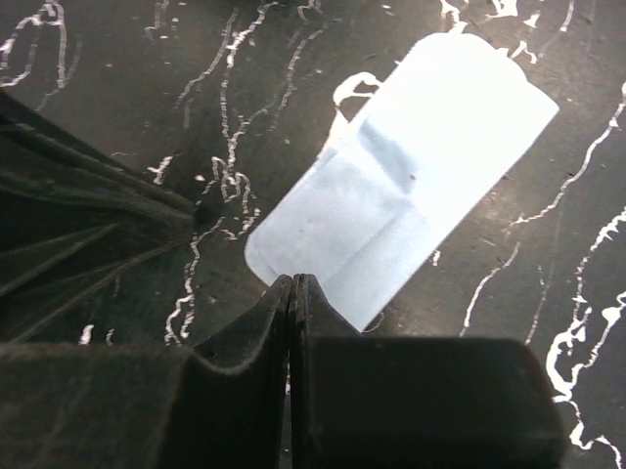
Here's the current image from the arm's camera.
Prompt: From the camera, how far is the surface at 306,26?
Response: 16.8 cm

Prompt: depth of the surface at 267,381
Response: 6.2 cm

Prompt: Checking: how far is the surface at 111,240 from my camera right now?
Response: 12.8 cm

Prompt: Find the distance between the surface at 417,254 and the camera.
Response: 17.3 cm

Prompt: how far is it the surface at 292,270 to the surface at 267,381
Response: 11.7 cm

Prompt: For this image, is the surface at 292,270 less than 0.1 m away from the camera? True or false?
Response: false

